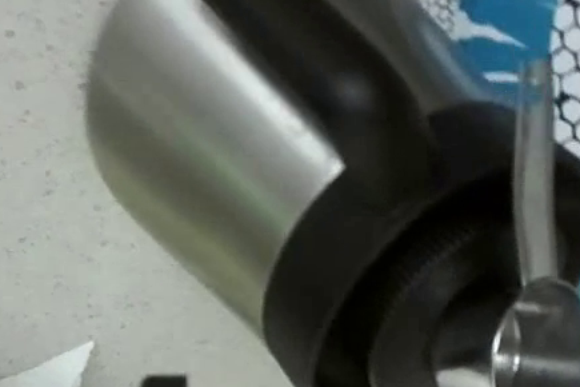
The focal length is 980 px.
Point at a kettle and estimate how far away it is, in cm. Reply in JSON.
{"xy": [332, 234], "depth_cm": 31.2}
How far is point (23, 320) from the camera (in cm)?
48.6
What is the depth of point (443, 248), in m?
0.314
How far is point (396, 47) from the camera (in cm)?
34.5
